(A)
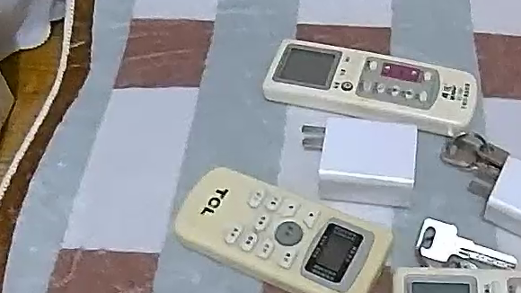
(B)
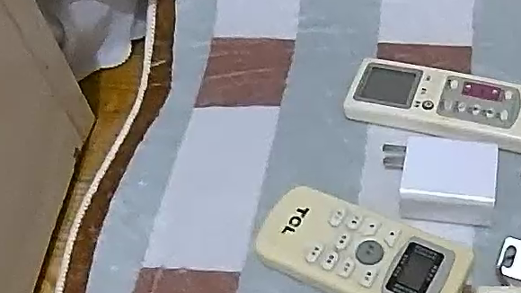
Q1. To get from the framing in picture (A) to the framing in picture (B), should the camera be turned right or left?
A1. left

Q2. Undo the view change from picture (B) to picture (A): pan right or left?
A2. left

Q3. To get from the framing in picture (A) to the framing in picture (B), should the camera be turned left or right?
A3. left

